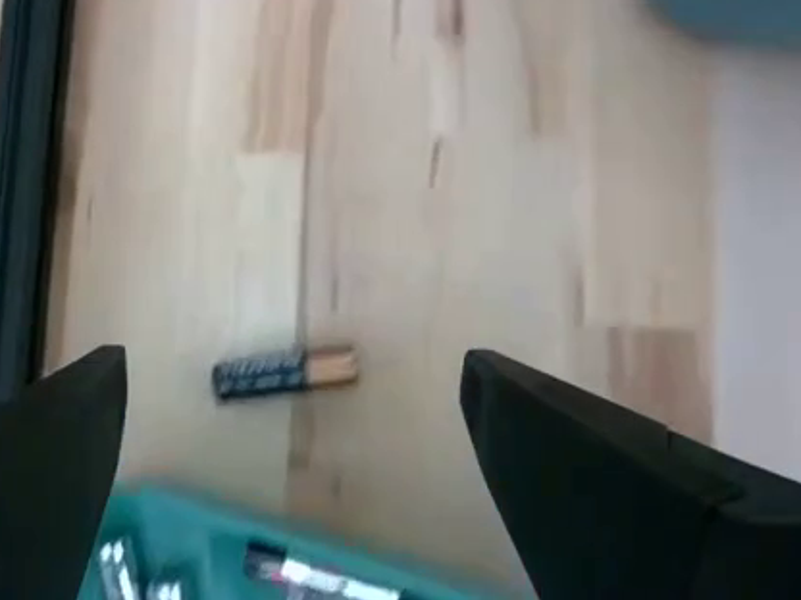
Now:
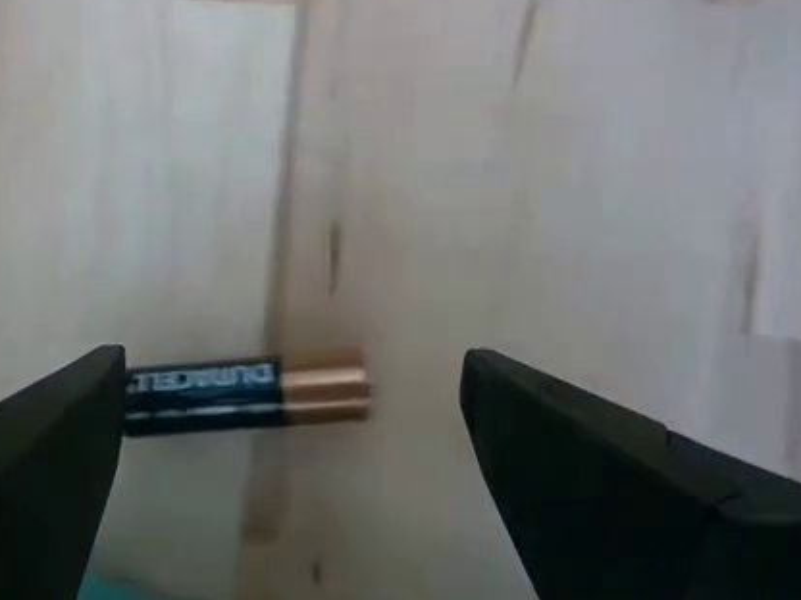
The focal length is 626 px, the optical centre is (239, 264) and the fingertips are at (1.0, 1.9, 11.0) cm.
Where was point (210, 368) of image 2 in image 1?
[265, 358]
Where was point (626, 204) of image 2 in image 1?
[501, 251]
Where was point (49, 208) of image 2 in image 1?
[165, 276]
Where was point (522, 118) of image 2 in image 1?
[437, 206]
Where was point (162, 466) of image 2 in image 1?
[238, 422]
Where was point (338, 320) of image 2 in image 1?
[339, 326]
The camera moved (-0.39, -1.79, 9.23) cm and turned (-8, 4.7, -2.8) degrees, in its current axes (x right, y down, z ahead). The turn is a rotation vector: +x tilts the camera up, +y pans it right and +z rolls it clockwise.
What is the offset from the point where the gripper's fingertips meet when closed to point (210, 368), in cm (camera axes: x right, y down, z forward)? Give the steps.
In image 1: (265, 358)
Lens distortion: small
Corrected for the turn = (265, 358) rotated by (8, -4.7, 2.8) degrees = (211, 270)
Parallax in y = 270 − 368 = -98 px
Pixels from centre = 270 − 264 = 6 px
Depth = (focal length × move down − pixels from centre × move ahead) / parallax = (626 × (-1.79) − 6 × 9.23) / (-98) = (-1120.54 − 55.38) / (-98) = -1175.92 / (-98) = 12.0 cm
Right of the camera = (x − centre x) × depth / focal length = (210 − 239) × 12.0 / 626 = -0.6 cm
Down from the camera = (y − centre y) × depth / focal length = (368 − 264) × 12.0 / 626 = 2.0 cm
Offset = (right, down, depth) − fingertips = (-0.6, 2.0, 12.0) − (1.0, 1.9, 11.0) = (-1.6, 0.1, 1.0) cm
Would closing now pinch that exact spot? maybe
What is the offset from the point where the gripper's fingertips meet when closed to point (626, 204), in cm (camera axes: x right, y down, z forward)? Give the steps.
In image 1: (501, 251)
Lens distortion: small
Corrected for the turn = (501, 251) rotated by (8, -4.7, 2.8) degrees = (447, 176)
Parallax in x = 447 − 626 = -179 px
Pixels from centre = 447 − 239 = 208 px
Depth = (focal length × move right − pixels from centre × move ahead) / parallax = (626 × (-0.39) − 208 × 9.23) / (-179) = (-244.14 − 1919.84) / (-179) = -2163.98 / (-179) = 12.1 cm
Right of the camera = (x − centre x) × depth / focal length = (626 − 239) × 12.1 / 626 = 7.5 cm
Down from the camera = (y − centre y) × depth / focal length = (204 − 264) × 12.1 / 626 = -1.2 cm
Offset = (right, down, depth) − fingertips = (7.5, -1.2, 12.1) − (1.0, 1.9, 11.0) = (6.5, -3.1, 1.1) cm
Would closing now pinch that exact spot? no
